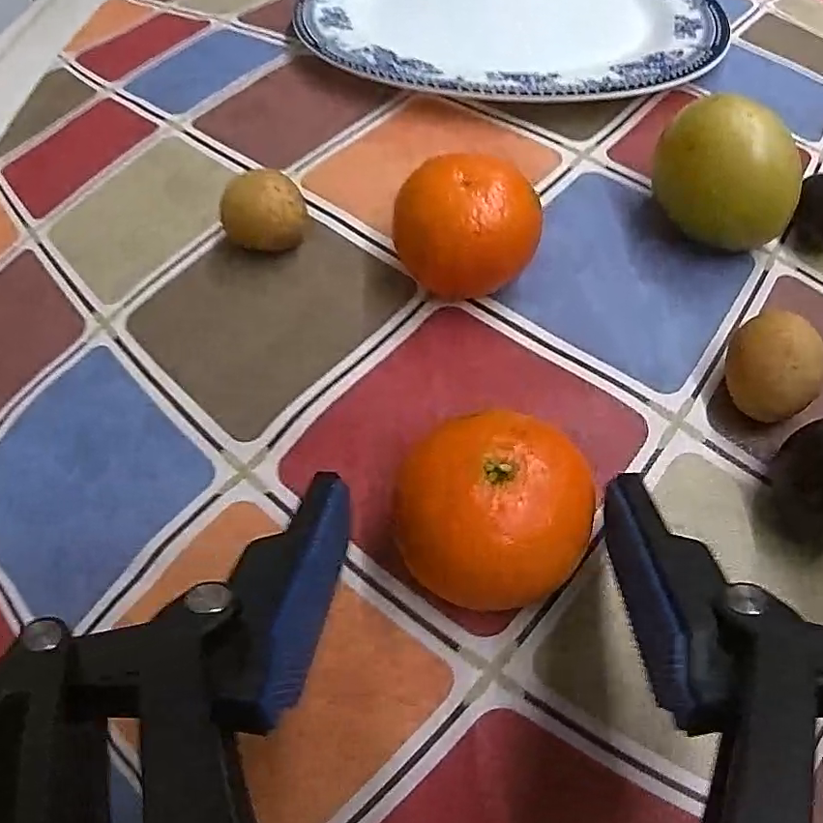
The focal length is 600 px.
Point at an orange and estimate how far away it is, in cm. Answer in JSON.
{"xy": [495, 496], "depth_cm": 10.2}
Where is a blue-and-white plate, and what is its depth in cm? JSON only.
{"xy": [463, 12], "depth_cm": 26.4}
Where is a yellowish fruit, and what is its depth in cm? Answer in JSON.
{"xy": [775, 361], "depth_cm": 13.0}
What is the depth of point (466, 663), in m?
0.112
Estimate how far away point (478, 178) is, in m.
0.146
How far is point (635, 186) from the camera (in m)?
0.194
